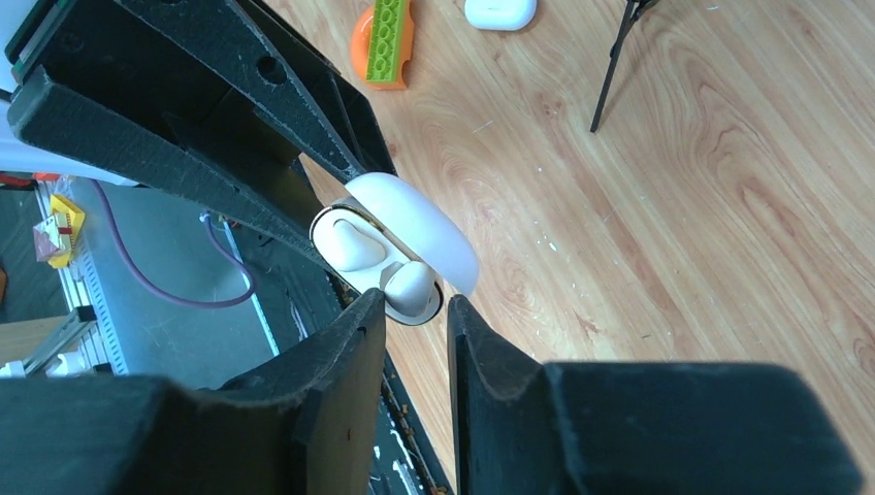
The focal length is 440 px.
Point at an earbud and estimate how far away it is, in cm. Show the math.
Pixel: (351, 252)
Edges: (320, 230), (372, 265)
Apparent size = √((372 − 320)² + (265 − 230)²) = 63 px
Real size ≈ 2.1 cm
Depth = focal length × real size ÷ apparent size = 440 × 2.1 ÷ 63 = 14.7 cm
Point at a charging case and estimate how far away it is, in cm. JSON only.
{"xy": [493, 20], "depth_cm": 39.8}
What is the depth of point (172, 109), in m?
0.148
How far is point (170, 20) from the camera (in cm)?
12.0
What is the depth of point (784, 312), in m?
0.317
